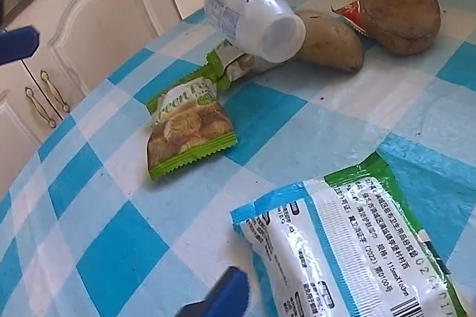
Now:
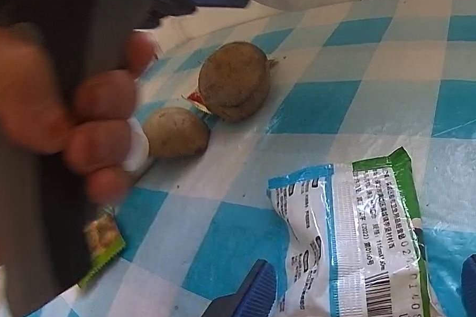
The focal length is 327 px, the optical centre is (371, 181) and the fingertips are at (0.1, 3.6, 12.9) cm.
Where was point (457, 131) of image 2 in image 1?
out of view
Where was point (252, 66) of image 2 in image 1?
[425, 7]
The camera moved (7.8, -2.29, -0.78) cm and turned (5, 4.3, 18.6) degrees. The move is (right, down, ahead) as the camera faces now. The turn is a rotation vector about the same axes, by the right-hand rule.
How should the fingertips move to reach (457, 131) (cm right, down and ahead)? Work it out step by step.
In image 1: out of view, so can't triangulate
Depth ≈ 17.5 cm
Right of the camera ≈ 4.7 cm
Down from the camera ≈ -2.8 cm
Offset = (right, down, depth) - fingertips = (4.7, -2.8, 17.5) - (0.1, 3.6, 12.9) = (4.6, -6.4, 4.6) cm
Between the fingers? no
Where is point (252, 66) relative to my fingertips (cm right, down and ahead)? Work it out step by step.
In image 1: (425, 7)
Lens distortion: too large to triangulate
Depth ≈ 23.5 cm
Right of the camera ≈ -9.4 cm
Down from the camera ≈ -9.1 cm
Offset = (right, down, depth) - fingertips = (-9.4, -9.1, 23.5) - (0.1, 3.6, 12.9) = (-9.5, -12.7, 10.6) cm
Between the fingers? no
